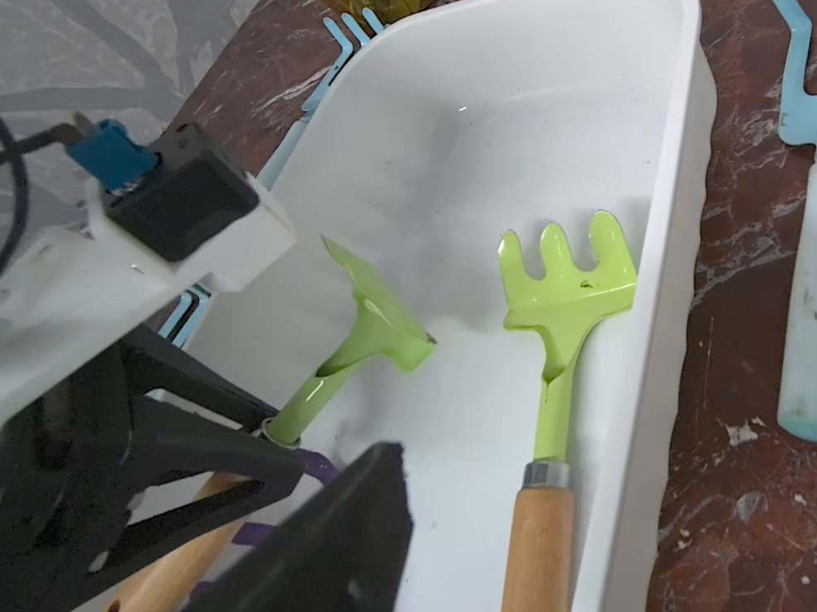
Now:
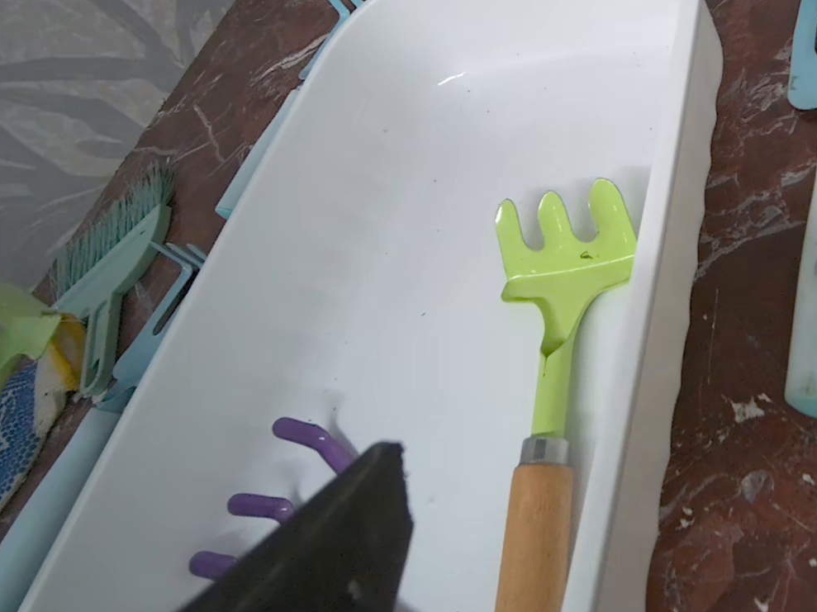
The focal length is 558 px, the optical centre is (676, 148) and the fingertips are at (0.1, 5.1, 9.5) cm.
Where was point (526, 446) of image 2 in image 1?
[528, 471]
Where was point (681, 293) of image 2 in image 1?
[679, 321]
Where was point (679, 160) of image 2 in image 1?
[677, 194]
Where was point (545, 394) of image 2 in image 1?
[547, 419]
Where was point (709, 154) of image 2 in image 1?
[704, 186]
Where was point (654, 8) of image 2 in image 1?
[652, 49]
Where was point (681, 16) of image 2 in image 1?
[678, 57]
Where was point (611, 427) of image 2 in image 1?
[613, 452]
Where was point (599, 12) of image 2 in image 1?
[598, 51]
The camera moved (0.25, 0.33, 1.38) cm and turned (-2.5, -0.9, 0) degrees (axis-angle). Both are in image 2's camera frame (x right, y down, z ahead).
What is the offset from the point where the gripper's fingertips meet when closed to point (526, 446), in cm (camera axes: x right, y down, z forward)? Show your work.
In image 1: (528, 471)
Lens distortion: small
Corrected for the turn = (528, 471) rotated by (2.5, 0.9, 0) degrees = (541, 438)
Shift in x = 541 − 526 = 15 px
Pixels from centre = 541 − 676 = -135 px
Depth = (focal length × move right − pixels from centre × move ahead) / shift = (558 × 0.25 − (-135) × 1.38) / 15 = (139.5 − (-186.3)) / 15 = 325.8 / 15 = 21.7 cm
Right of the camera ≈ -5.8 cm
Down from the camera ≈ 10.8 cm
From the fingertips = (right, down, depth) − fingertips = (-5.8, 10.8, 21.7) − (0.1, 5.1, 9.5) = (-5.9, 5.7, 12.2) cm
Would the fingertips close on that exact spot? no
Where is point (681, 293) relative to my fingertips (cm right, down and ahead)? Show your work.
In image 1: (679, 321)
Lens distortion: small
Corrected for the turn = (679, 321) rotated by (2.5, 0.9, 0) degrees = (688, 295)
Shift in x = 688 − 681 = 7 px, too small to triangulate
Depth by eye ≈ 20.7 cm
Right of the camera ≈ 0.2 cm
Down from the camera ≈ 5.0 cm
From the fingertips = (right, down, depth) − fingertips = (0.2, 5.0, 20.7) − (0.1, 5.1, 9.5) = (0.1, -0.1, 11.2) cm
Would the fingertips close on that exact spot? no
